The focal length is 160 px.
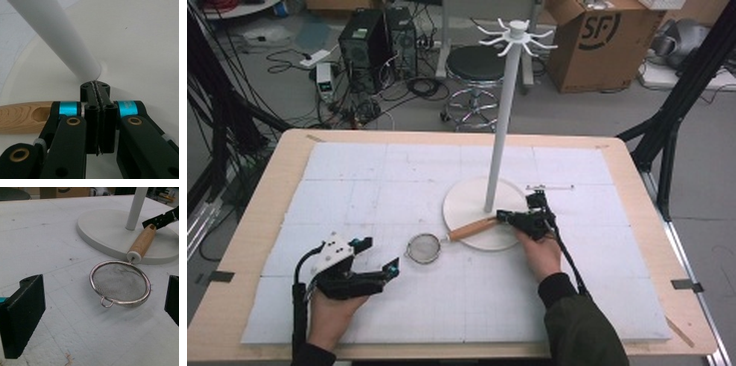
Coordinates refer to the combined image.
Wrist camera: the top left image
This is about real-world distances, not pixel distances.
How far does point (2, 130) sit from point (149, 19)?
0.439ft

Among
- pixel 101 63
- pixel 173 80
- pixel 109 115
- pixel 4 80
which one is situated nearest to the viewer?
pixel 109 115

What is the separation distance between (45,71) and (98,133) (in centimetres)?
9.1

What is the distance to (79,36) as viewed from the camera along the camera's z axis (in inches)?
3.67

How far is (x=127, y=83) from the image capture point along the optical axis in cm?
10.5

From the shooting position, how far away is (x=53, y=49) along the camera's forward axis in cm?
9.4

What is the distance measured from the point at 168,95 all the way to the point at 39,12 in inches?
3.09

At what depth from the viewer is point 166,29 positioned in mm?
111

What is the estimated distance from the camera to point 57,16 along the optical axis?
76 mm

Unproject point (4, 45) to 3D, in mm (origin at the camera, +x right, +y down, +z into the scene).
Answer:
(-129, -67, 236)

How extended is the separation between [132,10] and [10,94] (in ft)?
0.44

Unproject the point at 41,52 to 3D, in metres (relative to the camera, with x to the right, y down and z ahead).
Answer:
(-0.049, -0.038, 0.162)

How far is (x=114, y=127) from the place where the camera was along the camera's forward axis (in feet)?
0.24

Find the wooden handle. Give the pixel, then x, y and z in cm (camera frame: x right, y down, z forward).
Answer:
[8, 119], at (-5.6, 2.0, 10.8)

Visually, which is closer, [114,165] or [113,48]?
[114,165]

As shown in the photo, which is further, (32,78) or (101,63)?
(32,78)

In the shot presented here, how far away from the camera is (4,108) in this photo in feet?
0.38

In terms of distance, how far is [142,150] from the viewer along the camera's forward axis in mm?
52
